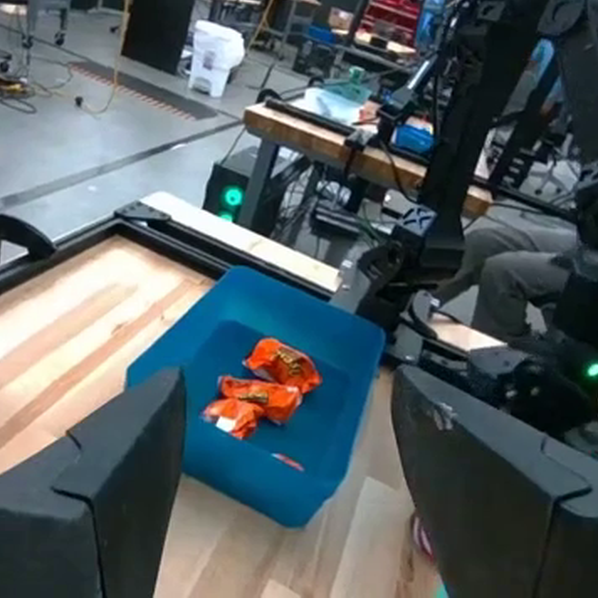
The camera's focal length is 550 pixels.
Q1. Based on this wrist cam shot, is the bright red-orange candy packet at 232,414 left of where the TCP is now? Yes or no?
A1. yes

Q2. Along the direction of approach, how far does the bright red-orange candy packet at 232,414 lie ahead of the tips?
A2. 31.2 cm

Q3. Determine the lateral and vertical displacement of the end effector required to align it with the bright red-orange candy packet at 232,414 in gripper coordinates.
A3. 2.2 cm left; 19.8 cm down

